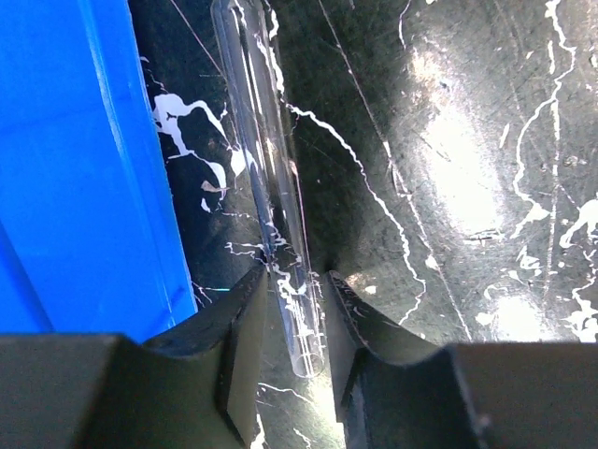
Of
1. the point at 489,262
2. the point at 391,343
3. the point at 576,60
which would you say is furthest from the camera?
the point at 489,262

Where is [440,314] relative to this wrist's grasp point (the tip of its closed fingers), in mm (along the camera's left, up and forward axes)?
(-61, -17, 3)

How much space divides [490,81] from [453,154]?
0.95 inches

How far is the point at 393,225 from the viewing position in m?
0.137

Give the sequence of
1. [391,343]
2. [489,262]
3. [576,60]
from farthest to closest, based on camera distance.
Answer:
1. [489,262]
2. [576,60]
3. [391,343]

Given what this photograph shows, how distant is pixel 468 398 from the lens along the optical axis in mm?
35

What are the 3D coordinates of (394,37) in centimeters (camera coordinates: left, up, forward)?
(-2.8, 5.7, 10.8)

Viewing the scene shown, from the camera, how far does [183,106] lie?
0.127 metres

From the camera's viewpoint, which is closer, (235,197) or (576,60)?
(576,60)

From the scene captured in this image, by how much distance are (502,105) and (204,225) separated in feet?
0.376

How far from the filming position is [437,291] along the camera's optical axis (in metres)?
0.147

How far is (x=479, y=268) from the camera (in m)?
0.140

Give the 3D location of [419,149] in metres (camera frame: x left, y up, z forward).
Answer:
(-0.040, 0.026, 0.122)

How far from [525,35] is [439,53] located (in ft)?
0.077

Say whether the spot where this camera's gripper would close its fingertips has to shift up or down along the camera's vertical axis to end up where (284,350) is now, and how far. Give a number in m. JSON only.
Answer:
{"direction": "down", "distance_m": 0.039}

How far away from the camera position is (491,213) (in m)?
0.129

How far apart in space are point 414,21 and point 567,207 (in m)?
0.081

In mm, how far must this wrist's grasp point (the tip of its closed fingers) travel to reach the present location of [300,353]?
48

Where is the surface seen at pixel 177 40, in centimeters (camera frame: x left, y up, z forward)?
(4.0, 6.1, 11.7)

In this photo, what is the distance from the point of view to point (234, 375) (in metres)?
0.075

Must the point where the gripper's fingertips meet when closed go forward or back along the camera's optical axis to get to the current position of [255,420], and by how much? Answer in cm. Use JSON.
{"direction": "forward", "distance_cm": 5.5}

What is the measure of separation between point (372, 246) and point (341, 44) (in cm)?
7.2

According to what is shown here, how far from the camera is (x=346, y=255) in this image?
0.146 meters

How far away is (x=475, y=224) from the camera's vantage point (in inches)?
5.20

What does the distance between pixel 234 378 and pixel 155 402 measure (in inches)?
1.33

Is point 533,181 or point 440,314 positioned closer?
point 533,181

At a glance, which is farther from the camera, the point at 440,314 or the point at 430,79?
the point at 440,314
